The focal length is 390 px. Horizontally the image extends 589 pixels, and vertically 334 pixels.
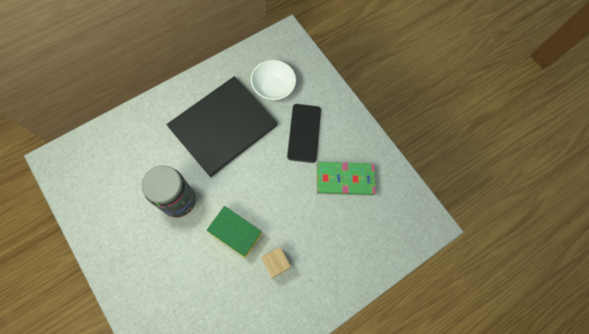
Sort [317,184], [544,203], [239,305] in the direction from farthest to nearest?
[544,203] > [317,184] > [239,305]

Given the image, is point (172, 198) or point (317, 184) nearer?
point (172, 198)

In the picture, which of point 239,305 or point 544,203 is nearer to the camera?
point 239,305

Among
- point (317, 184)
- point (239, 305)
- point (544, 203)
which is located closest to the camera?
point (239, 305)

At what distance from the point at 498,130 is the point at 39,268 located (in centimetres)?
203.7

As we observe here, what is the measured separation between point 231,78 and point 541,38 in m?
1.81

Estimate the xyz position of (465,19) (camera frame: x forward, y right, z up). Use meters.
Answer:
(1.982, 0.873, 0.756)

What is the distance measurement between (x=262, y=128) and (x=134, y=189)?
1.032 feet

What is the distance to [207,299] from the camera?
790 millimetres

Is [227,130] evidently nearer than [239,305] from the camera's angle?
No

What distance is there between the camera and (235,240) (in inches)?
31.19

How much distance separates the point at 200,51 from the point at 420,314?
126.7cm

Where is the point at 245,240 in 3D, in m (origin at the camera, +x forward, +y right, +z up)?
(0.793, -0.100, -0.150)

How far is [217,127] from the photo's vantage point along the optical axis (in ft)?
2.90

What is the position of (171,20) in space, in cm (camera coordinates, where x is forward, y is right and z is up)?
(99.7, -31.6, 37.7)

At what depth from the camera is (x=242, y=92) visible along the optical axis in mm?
915

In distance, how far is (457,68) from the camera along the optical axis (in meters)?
1.89

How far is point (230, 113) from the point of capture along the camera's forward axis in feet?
2.94

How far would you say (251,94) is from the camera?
915 mm

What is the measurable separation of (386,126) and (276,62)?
0.96 m

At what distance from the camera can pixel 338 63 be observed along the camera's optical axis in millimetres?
1861

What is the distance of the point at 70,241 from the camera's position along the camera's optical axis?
0.81 m

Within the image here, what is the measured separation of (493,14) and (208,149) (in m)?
1.83
